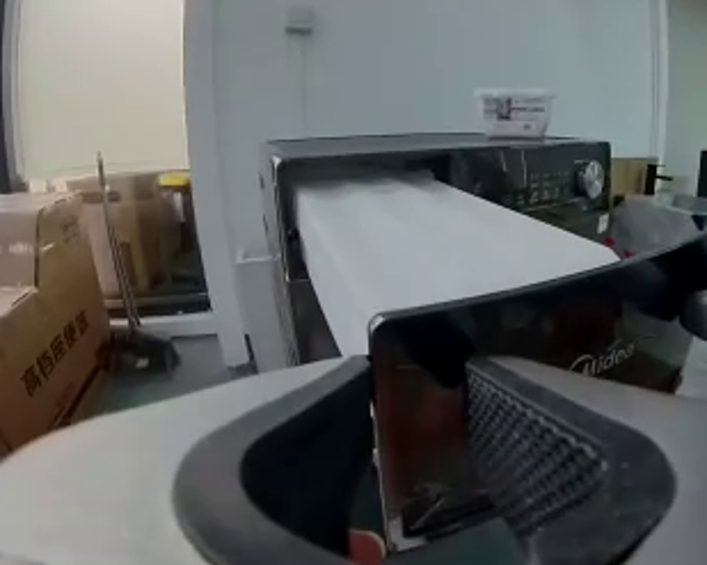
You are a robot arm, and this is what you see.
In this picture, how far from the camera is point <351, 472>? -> It's about 3.9 inches away.
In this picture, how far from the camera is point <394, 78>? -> It's about 40.6 inches away.
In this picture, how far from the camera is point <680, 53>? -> It's about 50.3 inches away.
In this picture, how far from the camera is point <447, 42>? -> It's about 39.4 inches away.
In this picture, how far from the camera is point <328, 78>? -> It's about 39.4 inches away.
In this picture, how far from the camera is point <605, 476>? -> It's about 2.1 inches away.
